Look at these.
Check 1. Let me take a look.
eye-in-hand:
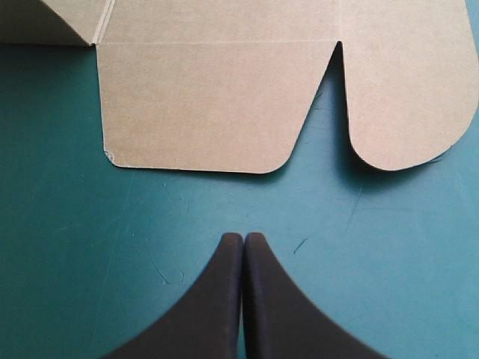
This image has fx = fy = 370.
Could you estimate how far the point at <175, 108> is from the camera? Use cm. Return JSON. {"value_cm": 25.8}
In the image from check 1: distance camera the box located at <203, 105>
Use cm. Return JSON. {"value_cm": 25.8}
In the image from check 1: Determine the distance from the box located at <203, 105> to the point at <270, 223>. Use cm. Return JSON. {"value_cm": 9.6}
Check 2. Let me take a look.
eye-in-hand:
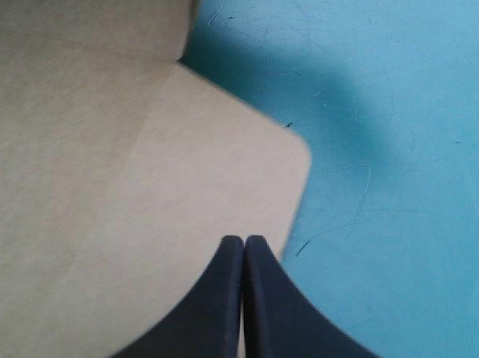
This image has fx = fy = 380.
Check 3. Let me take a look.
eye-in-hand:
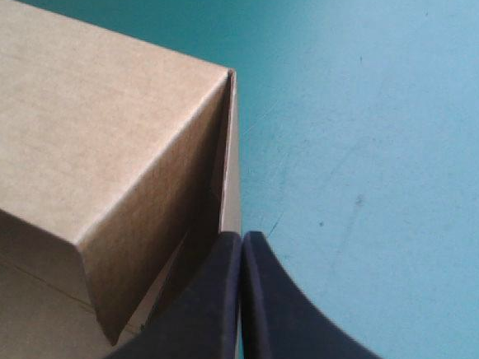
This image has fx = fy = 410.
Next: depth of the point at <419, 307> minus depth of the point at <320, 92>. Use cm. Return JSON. {"value_cm": -6.9}
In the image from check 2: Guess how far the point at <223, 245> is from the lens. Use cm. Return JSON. {"value_cm": 11.0}
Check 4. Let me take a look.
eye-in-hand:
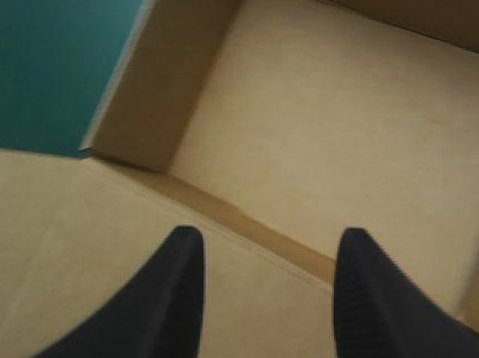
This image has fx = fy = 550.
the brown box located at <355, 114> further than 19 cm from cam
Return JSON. {"value": true}
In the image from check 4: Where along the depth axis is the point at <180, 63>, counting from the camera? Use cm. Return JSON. {"value_cm": 39.3}
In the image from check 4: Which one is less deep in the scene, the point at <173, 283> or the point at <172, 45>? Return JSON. {"value": "point at <173, 283>"}
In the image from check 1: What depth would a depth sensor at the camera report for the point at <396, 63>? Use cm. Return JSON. {"value_cm": 25.9}
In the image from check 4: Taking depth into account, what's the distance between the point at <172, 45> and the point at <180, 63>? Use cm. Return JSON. {"value_cm": 2.1}
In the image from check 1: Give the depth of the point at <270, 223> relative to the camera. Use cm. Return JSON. {"value_cm": 22.4}
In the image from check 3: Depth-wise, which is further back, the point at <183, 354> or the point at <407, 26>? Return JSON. {"value": "point at <407, 26>"}
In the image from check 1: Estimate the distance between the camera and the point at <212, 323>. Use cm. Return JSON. {"value_cm": 7.0}
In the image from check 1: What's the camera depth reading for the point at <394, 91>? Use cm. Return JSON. {"value_cm": 25.0}
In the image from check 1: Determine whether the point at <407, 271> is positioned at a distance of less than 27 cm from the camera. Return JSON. {"value": true}
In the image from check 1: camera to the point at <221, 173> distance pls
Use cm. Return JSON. {"value_cm": 23.9}
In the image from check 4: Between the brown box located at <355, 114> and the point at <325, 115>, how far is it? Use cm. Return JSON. {"value_cm": 2.2}
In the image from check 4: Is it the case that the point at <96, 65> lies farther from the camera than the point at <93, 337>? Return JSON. {"value": true}
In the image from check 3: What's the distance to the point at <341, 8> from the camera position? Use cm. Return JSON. {"value_cm": 40.7}
